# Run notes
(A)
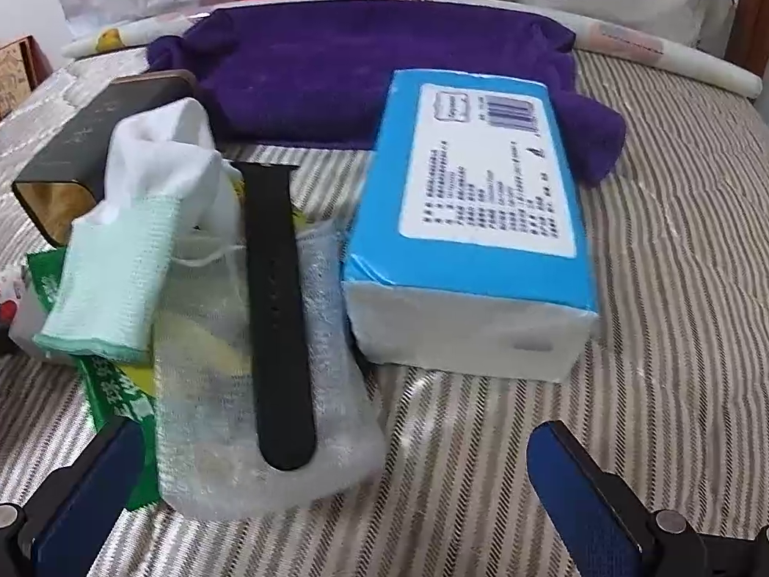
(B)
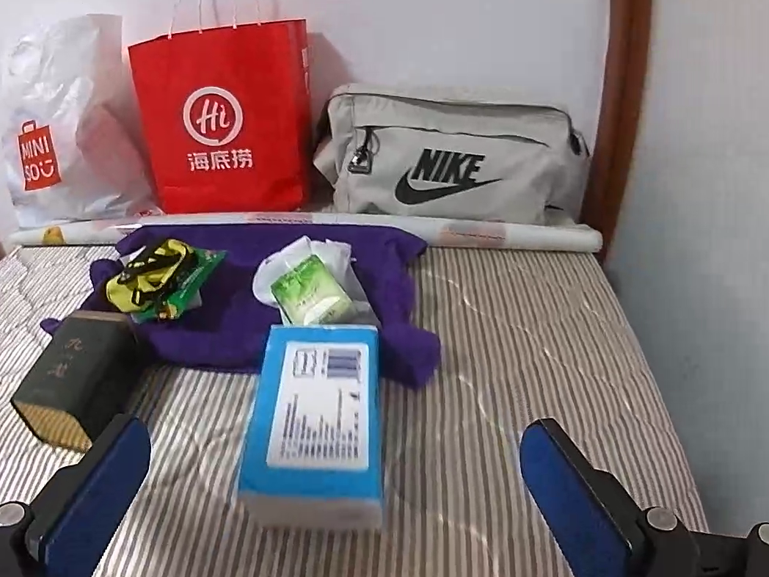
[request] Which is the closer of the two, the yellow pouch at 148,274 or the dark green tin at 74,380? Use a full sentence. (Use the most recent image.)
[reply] Between the dark green tin at 74,380 and the yellow pouch at 148,274, the nearer to the camera turns out to be the dark green tin.
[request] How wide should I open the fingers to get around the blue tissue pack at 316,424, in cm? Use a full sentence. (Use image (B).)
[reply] Edge to edge, the blue tissue pack at 316,424 spans 9.2 cm.
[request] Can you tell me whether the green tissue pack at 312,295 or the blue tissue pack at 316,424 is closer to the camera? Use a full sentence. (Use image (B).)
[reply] Between the green tissue pack at 312,295 and the blue tissue pack at 316,424, the one closer to the camera is the blue tissue pack.
